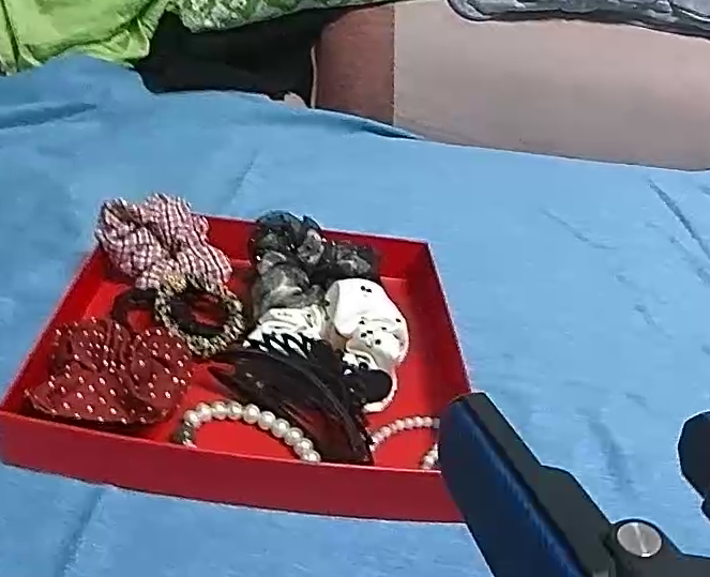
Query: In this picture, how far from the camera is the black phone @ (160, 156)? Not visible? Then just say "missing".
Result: missing
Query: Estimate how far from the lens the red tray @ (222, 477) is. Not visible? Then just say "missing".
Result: 28.7cm
